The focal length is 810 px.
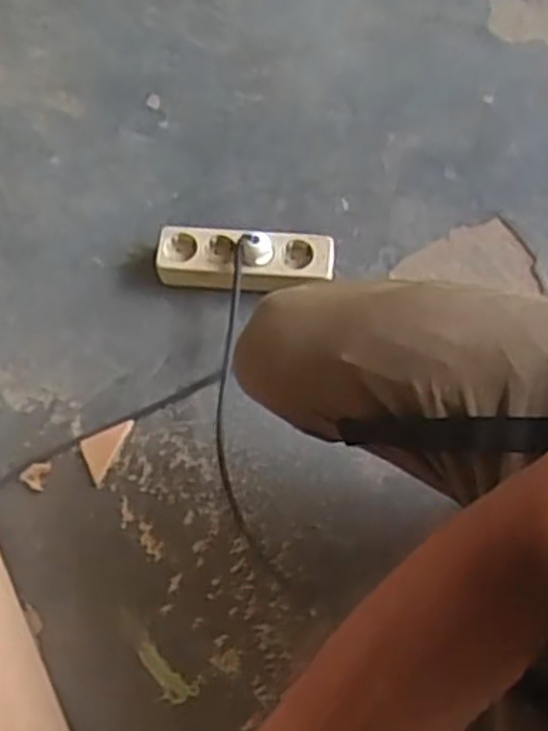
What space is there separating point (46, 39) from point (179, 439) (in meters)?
0.562

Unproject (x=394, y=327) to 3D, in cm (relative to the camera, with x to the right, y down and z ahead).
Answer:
(9.2, -2.7, 61.7)

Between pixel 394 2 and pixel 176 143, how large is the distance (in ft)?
1.207

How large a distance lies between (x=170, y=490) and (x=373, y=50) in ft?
2.115

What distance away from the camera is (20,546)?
2.820 ft

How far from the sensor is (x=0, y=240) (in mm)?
1002

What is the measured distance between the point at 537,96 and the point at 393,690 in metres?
0.907

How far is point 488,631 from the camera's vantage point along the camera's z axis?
1.190ft

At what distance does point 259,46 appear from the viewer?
3.686ft

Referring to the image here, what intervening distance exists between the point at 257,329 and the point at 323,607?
0.329 metres

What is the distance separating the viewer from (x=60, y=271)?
3.222 ft

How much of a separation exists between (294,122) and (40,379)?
17.53 inches

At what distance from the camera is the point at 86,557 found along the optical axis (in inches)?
33.33

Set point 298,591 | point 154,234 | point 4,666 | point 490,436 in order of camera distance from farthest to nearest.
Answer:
1. point 154,234
2. point 298,591
3. point 4,666
4. point 490,436

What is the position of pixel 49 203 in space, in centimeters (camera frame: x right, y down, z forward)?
(-27.0, -19.1, 102.1)

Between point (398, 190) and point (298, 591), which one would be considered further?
point (398, 190)

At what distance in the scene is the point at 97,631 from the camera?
816mm

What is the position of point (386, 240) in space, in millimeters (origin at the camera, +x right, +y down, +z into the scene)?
(136, -148, 999)

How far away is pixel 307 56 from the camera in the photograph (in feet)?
3.633

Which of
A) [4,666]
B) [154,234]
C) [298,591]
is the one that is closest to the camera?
[4,666]

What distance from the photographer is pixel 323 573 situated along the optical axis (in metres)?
0.820

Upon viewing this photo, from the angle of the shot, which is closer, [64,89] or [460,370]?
[460,370]

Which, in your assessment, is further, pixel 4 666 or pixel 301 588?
pixel 301 588
